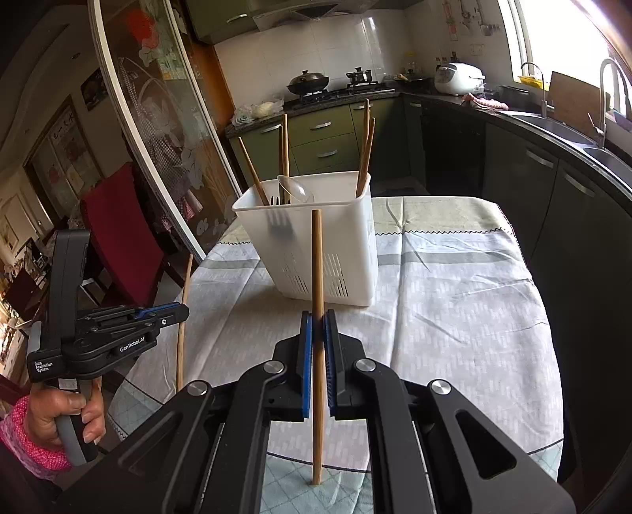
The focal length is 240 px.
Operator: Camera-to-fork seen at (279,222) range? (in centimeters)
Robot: 23.8
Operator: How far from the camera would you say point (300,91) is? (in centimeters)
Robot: 148.8
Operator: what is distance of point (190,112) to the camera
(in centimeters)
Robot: 102.7
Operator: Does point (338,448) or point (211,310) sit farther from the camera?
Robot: point (211,310)
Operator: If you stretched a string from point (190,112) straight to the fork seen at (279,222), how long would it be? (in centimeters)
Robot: 128.2
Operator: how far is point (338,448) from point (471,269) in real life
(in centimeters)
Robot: 28.5
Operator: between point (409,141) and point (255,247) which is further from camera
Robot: point (409,141)
